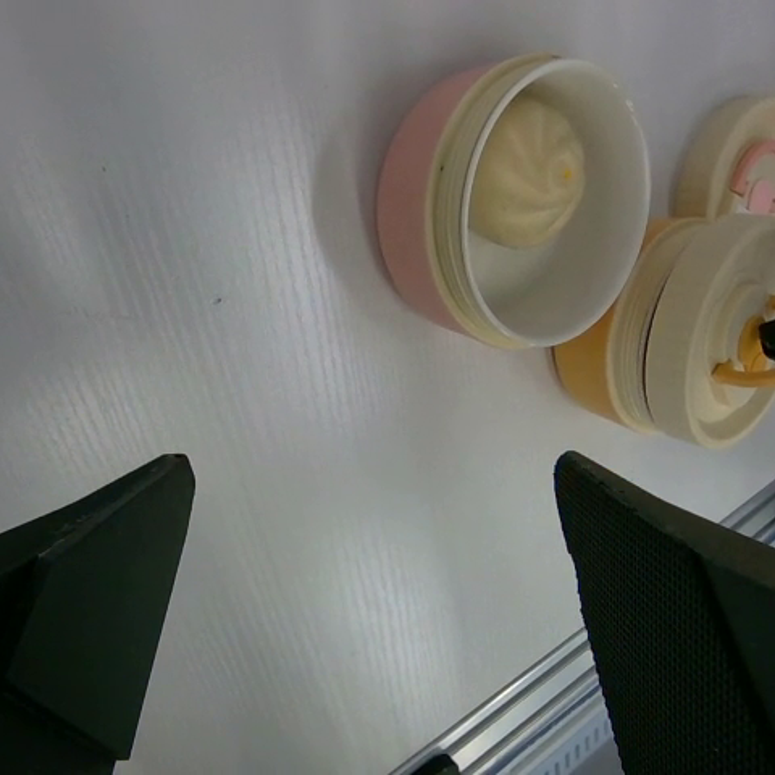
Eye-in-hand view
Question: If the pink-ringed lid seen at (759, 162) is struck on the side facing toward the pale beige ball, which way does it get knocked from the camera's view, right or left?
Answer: right

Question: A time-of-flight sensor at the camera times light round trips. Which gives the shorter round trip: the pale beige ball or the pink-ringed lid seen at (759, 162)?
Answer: the pale beige ball

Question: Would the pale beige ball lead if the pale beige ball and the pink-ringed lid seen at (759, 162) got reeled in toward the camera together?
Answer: yes

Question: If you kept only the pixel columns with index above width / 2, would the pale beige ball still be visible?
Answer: yes

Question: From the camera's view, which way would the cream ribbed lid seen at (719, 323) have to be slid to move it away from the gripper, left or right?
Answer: right

